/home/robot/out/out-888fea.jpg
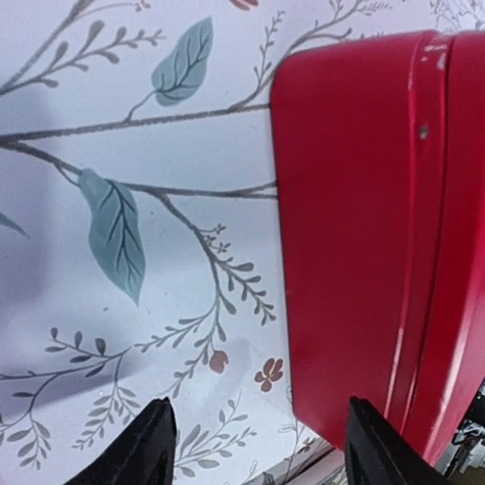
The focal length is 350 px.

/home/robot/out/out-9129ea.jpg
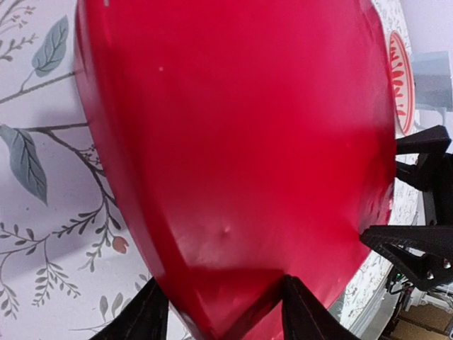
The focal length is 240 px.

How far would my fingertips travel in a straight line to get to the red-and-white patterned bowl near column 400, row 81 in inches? 12.1 inches
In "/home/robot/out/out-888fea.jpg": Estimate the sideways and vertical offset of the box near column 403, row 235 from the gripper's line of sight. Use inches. right: 1.5 inches and up: 2.0 inches
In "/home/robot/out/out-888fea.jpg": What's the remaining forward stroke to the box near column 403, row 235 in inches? 0.7 inches
